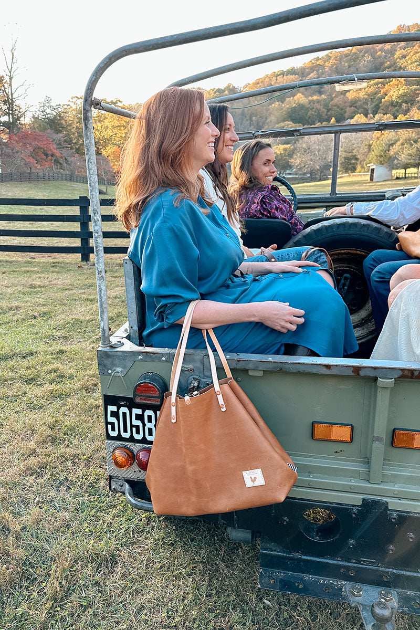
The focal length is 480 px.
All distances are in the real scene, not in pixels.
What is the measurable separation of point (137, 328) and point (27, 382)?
2662 millimetres

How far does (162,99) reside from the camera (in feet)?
6.22

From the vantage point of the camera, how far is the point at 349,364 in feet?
5.24

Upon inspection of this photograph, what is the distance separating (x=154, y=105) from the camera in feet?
6.25

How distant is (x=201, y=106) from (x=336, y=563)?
71.8 inches

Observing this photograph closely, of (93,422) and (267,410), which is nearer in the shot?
(267,410)

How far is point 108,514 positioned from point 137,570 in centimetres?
47

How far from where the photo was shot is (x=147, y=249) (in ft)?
5.74

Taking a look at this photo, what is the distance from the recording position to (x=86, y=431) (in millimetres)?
3422

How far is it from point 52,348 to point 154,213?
11.9 feet

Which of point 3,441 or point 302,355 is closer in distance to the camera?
point 302,355

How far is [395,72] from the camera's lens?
12.6 ft

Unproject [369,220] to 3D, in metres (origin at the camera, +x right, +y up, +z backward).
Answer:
(1.15, 0.68, -3.42)

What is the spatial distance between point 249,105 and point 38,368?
3013 millimetres

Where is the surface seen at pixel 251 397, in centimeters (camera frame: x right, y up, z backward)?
(15, -31, -179)

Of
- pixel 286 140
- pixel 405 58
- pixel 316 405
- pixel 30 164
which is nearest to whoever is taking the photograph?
pixel 316 405

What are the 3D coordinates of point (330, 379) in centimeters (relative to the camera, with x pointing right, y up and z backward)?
(42, -23, -168)

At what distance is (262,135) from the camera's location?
481cm

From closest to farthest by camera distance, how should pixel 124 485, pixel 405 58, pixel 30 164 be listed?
pixel 124 485 < pixel 405 58 < pixel 30 164

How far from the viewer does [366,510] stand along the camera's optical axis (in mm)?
1694

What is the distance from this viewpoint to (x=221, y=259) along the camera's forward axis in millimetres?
1892

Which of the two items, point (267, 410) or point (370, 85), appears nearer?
point (267, 410)

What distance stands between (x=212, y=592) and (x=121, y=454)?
0.74m
